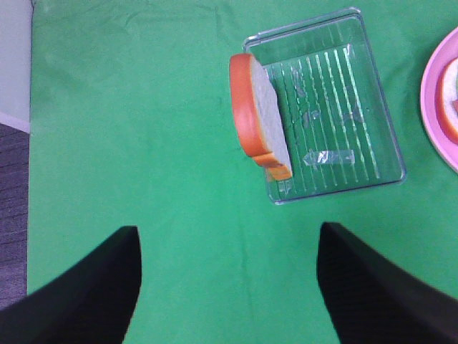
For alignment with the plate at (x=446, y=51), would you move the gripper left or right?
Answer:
Right.
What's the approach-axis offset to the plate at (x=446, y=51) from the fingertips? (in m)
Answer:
0.287 m.
